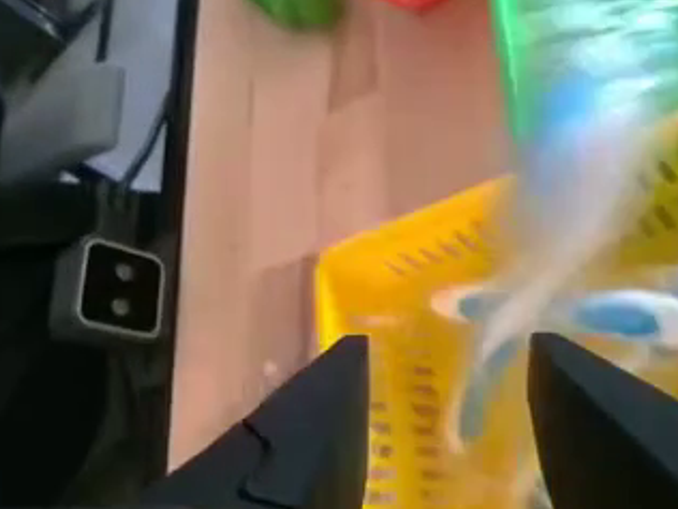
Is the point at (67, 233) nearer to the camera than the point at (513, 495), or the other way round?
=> the point at (513, 495)
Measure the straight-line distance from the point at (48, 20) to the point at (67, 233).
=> approx. 2578 mm
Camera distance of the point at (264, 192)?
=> approx. 353 mm
